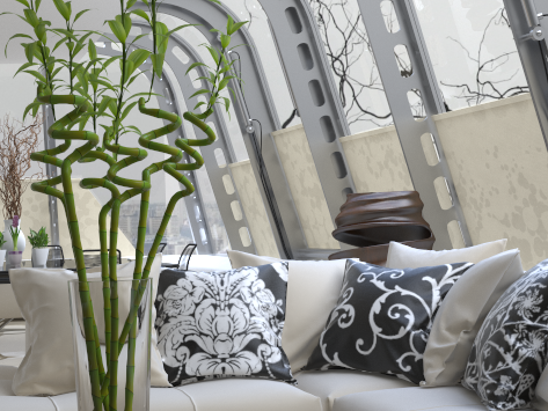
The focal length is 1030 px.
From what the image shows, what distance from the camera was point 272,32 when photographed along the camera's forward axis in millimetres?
8067

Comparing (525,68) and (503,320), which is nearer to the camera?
(503,320)

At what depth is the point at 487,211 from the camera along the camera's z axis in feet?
20.9

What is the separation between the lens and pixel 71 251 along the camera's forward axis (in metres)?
12.8

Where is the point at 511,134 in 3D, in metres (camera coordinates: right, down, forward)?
(1.34, -0.40, 5.85)

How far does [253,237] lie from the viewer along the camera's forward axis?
434 inches

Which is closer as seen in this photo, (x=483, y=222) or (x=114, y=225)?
(x=114, y=225)

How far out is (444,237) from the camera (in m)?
6.66

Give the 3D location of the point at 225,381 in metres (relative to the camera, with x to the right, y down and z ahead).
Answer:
(-0.18, 0.64, 3.76)

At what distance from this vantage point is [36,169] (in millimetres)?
12531

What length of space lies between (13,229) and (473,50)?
5.33 m

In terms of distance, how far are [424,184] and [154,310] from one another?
3110mm

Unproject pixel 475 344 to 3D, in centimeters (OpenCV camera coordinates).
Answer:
(65, 45, 337)

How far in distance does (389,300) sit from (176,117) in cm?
166

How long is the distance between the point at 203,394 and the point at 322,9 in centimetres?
476

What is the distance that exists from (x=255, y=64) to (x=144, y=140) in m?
7.01

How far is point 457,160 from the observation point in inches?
256

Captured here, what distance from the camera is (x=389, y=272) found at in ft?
13.2

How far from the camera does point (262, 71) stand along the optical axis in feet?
30.7

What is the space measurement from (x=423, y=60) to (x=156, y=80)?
6086 mm

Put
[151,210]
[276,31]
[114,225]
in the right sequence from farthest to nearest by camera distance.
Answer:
[151,210] > [276,31] > [114,225]

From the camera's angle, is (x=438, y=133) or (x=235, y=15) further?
(x=235, y=15)

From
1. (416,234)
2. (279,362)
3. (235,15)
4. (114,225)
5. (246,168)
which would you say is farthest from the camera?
(246,168)
